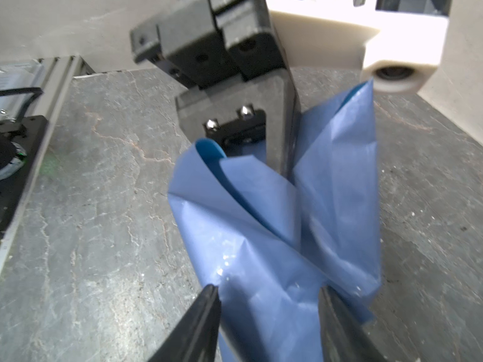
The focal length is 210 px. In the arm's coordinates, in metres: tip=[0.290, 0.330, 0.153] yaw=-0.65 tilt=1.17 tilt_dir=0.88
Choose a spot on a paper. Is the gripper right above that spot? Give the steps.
Paper: pixel (273, 246)
Spot straight below the gripper: (271, 294)
Error right in the picture ≈ -0.001 m
Error up in the picture ≈ 0.013 m
Picture right, in the arm's axes = (cos(yaw), sin(yaw)) = (cos(-0.65), sin(-0.65)) = (0.796, -0.605)
Picture up, in the arm's axes = (-sin(yaw), cos(yaw)) = (0.605, 0.796)
Move = error right * picture right + error up * picture up = -0.001 * (0.796, -0.605) + 0.013 * (0.605, 0.796) = (0.007, 0.011) m
New position = tip + move = (0.290, 0.330) + (0.007, 0.011) = (0.297, 0.341) m
Length of the move = sqrt(0.007^2 + 0.011^2) = 0.013 m
Lined up (within 0.02 m)? 0.013 < 0.02, so yes
